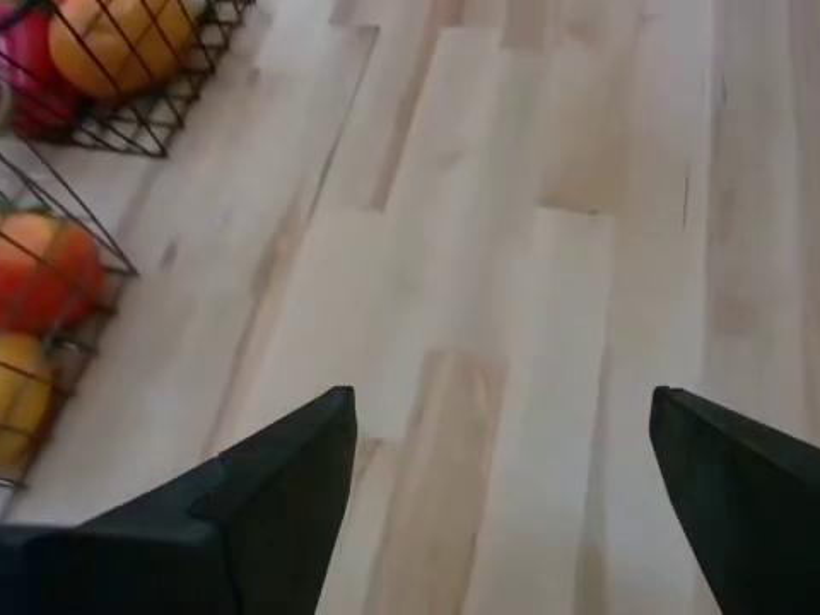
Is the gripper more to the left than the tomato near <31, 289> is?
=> no
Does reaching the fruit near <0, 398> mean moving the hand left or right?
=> left
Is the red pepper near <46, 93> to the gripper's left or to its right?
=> left
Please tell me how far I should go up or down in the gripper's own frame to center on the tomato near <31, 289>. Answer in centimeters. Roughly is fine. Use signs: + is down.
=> 3
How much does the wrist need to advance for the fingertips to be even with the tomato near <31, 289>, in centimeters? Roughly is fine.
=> 16
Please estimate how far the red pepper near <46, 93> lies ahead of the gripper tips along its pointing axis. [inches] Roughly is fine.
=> 12
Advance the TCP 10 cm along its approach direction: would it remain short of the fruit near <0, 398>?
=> yes
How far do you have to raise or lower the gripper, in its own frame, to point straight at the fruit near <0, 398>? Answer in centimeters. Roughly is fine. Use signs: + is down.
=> 7
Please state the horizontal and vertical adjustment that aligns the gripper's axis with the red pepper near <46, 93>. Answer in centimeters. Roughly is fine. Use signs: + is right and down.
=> [-28, -7]
